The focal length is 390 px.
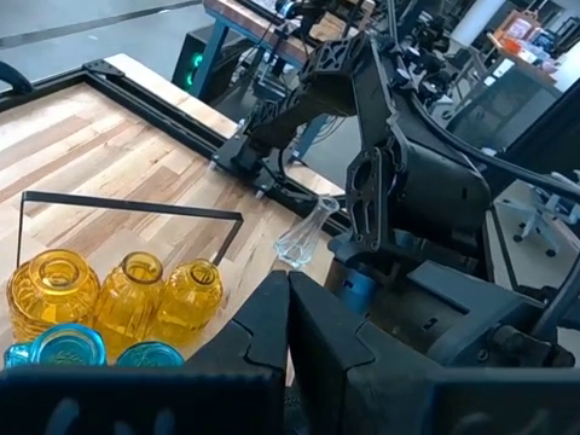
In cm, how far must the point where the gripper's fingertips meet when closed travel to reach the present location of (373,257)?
11.4

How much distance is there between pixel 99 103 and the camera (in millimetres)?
720

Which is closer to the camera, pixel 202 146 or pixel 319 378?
pixel 319 378

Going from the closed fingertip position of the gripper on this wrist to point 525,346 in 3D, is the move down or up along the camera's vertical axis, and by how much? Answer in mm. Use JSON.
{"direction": "down", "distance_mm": 31}

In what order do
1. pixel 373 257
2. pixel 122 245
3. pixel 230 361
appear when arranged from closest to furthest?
pixel 230 361 < pixel 373 257 < pixel 122 245

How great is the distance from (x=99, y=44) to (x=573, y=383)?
322.7 cm

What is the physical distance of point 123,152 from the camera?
660 mm

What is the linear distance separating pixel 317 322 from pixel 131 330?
1.059 feet

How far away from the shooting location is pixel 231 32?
1771 millimetres

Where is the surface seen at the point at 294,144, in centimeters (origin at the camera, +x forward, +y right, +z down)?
(84.9, 0.7, -15.7)

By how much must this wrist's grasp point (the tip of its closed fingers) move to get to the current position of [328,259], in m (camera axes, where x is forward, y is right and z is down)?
(0.619, 0.068, 0.057)

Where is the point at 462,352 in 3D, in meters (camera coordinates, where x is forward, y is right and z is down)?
(0.154, 0.065, 0.051)

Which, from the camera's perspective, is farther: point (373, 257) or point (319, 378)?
point (373, 257)

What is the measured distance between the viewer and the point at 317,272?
691mm

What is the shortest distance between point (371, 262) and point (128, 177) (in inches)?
20.51

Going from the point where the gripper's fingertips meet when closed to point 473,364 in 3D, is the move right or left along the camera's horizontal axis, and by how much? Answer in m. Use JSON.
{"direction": "right", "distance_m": 0.071}

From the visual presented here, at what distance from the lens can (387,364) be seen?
6.0 centimetres

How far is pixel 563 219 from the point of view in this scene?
3643 millimetres

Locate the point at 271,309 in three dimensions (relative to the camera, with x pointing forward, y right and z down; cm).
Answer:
(7.8, -0.4, 1.9)

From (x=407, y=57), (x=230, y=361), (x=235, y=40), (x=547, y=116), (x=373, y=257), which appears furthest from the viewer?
(x=235, y=40)

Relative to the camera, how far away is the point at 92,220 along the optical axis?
53.1 centimetres

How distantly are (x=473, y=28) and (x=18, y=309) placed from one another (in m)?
5.75

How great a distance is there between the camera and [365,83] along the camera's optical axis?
33.2 cm

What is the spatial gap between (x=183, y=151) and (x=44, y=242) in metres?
0.33

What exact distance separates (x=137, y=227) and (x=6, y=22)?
266.4 cm

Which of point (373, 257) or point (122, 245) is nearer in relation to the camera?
point (373, 257)

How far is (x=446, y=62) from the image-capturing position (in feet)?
5.35
